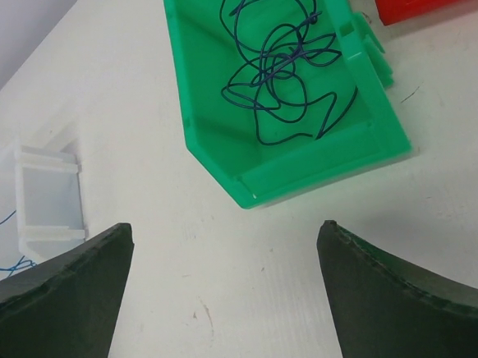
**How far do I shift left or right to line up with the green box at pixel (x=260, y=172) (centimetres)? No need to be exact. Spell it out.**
right two centimetres

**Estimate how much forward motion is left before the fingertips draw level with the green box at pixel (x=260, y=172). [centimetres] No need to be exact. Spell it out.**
eight centimetres

